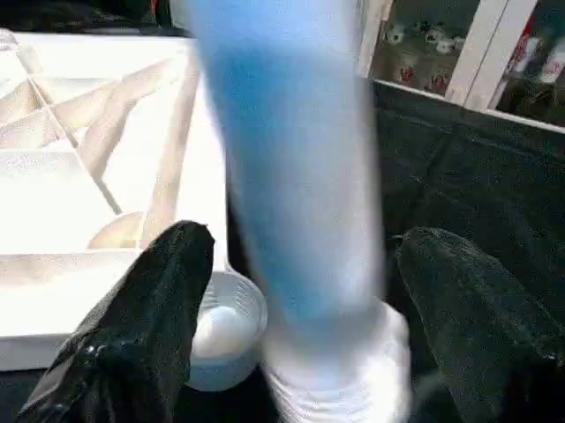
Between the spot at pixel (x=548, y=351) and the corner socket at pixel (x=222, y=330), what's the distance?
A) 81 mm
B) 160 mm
B
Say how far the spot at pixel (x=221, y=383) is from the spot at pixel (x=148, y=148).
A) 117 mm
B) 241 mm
B
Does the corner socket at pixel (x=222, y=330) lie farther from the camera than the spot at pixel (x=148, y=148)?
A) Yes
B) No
B
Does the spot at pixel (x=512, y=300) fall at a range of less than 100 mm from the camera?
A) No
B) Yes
B
